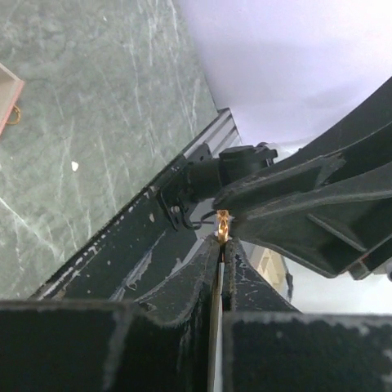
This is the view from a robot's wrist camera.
- Do you think point column 126, row 215 or point column 299, row 210 is closer to the camera?
- Point column 299, row 210 is closer.
- Point column 83, row 26 and point column 17, row 149: which of them is farther from the lens?
- It's point column 83, row 26.
- depth of point column 93, row 215
In centimetres, please.
- Approximately 40.0 cm.
- Is the camera more than 20 cm away from point column 64, row 168?
- Yep
- How much distance separates the camera from point column 154, row 157 in centimetres?
- The camera is 51.8 cm from point column 154, row 157.
